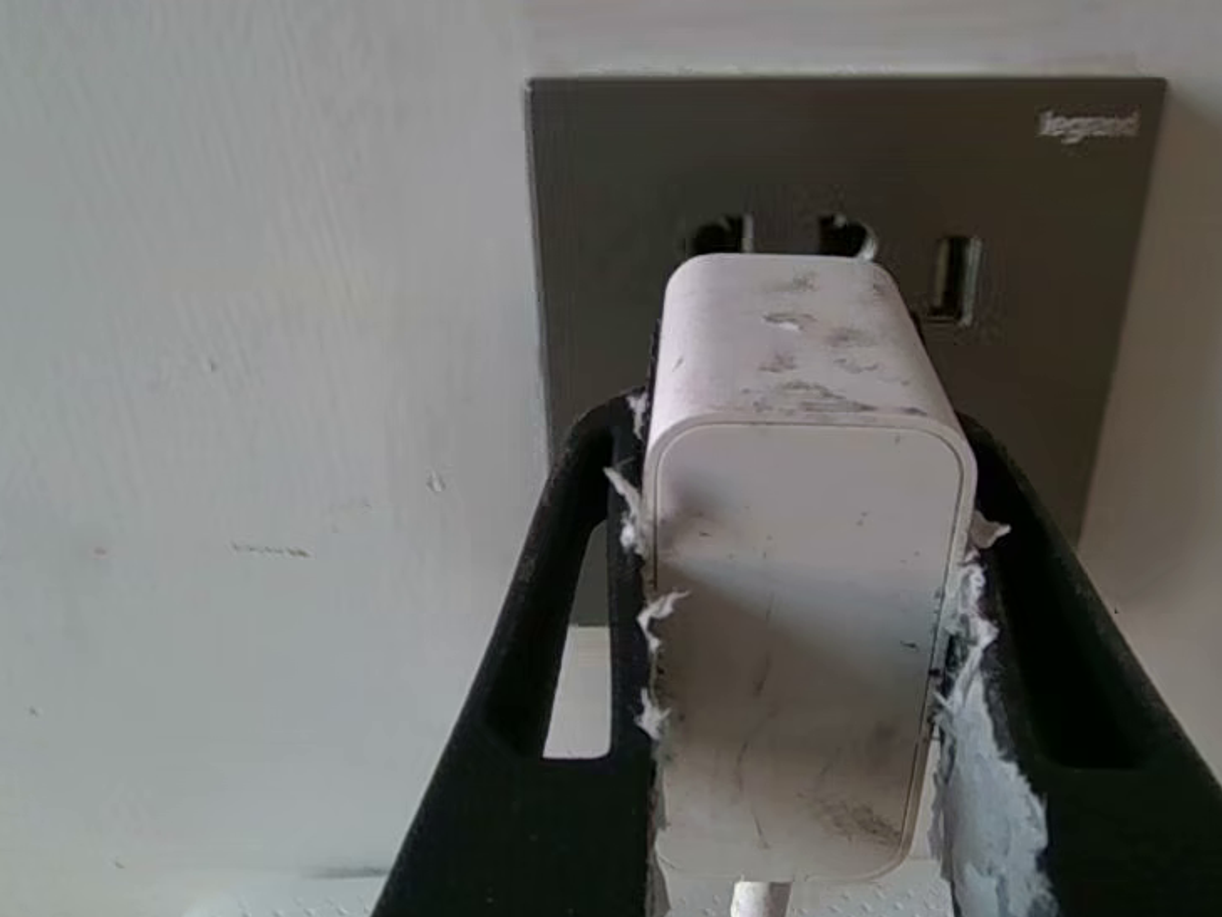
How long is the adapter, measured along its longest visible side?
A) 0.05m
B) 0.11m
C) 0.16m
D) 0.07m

D

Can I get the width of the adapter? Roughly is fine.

0.03m

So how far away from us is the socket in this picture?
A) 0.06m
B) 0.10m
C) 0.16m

C

